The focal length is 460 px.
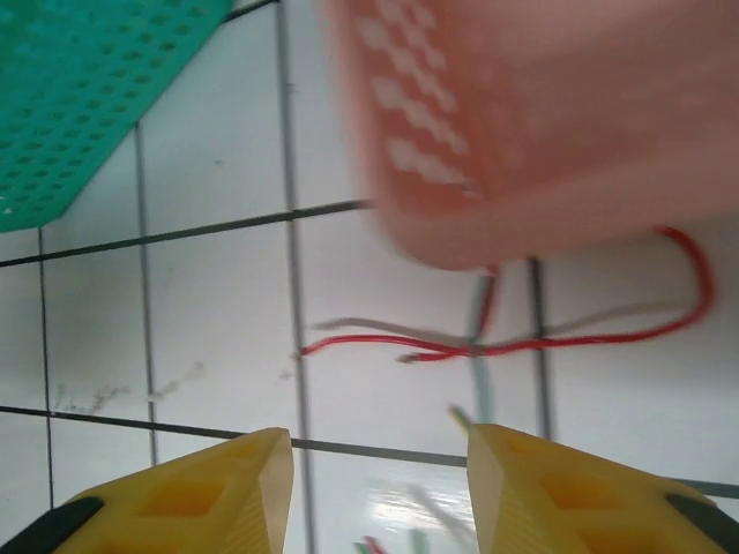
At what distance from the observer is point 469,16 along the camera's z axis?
0.527ft

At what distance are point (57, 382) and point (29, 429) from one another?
47mm

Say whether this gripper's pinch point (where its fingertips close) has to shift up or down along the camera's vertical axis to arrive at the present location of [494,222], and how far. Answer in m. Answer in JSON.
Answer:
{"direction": "up", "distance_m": 0.045}

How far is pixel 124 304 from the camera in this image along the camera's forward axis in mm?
253

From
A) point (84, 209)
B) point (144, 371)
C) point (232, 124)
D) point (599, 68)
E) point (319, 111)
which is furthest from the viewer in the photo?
point (84, 209)

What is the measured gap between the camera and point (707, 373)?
13.2cm

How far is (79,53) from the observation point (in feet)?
0.584

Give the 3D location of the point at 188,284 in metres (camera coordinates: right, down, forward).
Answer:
(-0.091, 0.001, 0.230)

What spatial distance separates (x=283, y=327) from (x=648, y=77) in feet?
0.530

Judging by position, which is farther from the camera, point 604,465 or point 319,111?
point 319,111

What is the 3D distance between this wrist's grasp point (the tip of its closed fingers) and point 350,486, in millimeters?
107

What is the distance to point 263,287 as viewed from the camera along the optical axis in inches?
8.17

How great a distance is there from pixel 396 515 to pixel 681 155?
161 millimetres

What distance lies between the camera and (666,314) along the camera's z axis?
0.137 metres

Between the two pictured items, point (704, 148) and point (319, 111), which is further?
point (319, 111)

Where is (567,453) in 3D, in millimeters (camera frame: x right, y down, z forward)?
(33, 28, 75)

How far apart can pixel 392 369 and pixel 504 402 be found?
44mm

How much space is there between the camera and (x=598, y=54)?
14.3 centimetres

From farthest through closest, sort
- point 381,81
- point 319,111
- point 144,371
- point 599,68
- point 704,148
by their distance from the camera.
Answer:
point 144,371
point 319,111
point 599,68
point 381,81
point 704,148

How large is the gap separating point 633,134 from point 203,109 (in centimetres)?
18.8

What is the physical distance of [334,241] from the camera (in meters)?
0.191

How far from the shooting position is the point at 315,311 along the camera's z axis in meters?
0.195

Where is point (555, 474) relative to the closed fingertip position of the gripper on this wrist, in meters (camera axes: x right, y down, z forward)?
(0.027, -0.005, -0.023)

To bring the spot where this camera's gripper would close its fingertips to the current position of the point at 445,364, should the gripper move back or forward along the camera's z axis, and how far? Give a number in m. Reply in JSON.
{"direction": "forward", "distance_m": 0.076}

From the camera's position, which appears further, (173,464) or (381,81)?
(381,81)

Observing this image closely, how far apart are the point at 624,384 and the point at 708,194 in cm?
9.5

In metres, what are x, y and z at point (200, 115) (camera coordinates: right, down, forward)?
(-0.084, -0.082, 0.226)
